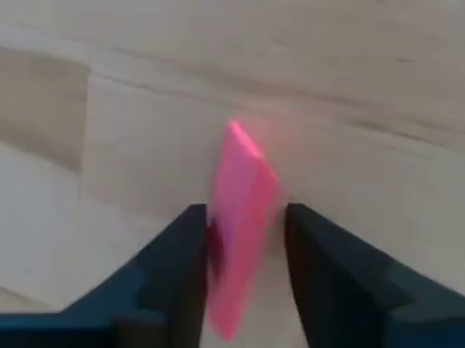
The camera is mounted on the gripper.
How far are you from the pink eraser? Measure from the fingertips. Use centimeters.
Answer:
1.3 cm
